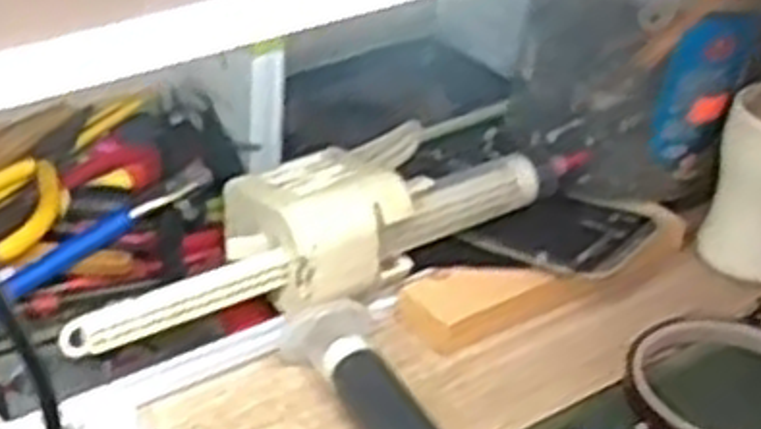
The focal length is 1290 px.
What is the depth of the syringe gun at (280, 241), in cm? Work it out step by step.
Endpoints: (59, 331), (558, 183)
Real size ≈ 23.1 cm
Apparent size = √((558 − 59)² + (331 − 183)²) = 520 px
Distance from the camera = focal length × real size ÷ apparent size = 1290 × 23.1 ÷ 520 = 57.3 cm
